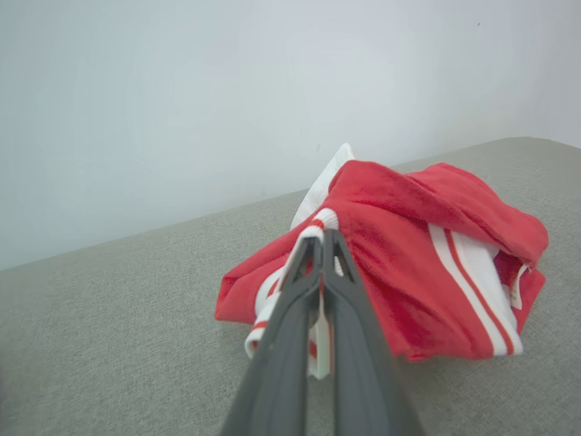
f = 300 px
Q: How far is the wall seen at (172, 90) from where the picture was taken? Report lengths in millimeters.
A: Maybe 416 millimeters.
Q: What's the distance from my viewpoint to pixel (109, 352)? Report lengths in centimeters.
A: About 20.2 centimeters from the camera.
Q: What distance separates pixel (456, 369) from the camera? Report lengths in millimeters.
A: Approximately 169 millimeters.
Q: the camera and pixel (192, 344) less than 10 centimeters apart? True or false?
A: False.
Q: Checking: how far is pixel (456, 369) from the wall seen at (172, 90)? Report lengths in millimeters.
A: Just about 450 millimeters.
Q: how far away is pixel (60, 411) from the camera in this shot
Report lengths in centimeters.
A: That's 17.1 centimeters.
